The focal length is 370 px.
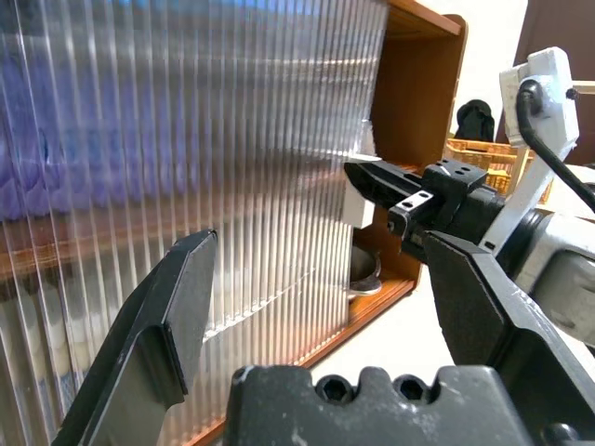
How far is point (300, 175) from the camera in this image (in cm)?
25.6

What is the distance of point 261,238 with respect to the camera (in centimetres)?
24.7

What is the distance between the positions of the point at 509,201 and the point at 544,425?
0.151 metres

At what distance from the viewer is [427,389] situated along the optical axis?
0.206 feet

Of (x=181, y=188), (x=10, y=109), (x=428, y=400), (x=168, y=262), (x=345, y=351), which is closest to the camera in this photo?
(x=428, y=400)

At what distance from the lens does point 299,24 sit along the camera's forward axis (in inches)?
8.66

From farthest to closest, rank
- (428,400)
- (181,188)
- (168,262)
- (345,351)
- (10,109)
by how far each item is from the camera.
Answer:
(345,351) > (181,188) > (10,109) > (168,262) > (428,400)

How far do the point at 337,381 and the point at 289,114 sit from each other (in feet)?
0.651

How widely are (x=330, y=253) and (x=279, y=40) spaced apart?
0.166 metres

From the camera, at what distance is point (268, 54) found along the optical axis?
211mm

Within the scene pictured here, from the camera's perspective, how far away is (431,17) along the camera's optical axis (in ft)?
1.031

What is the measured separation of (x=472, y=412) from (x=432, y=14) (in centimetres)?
34.6

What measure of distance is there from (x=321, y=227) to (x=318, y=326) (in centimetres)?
9.4

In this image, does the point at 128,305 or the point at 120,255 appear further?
the point at 120,255

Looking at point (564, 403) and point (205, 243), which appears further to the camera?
point (205, 243)

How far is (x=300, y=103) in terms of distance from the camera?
0.785 ft

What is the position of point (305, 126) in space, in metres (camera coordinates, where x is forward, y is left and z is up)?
(0.247, -0.005, 0.065)

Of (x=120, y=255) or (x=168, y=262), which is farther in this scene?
(x=120, y=255)

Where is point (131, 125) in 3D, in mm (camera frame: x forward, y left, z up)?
(167, 77, 45)

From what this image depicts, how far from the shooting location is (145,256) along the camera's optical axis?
189 mm

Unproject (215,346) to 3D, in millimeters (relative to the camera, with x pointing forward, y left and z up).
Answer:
(240, 55, -81)

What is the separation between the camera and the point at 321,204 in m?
0.278

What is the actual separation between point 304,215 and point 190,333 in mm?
193
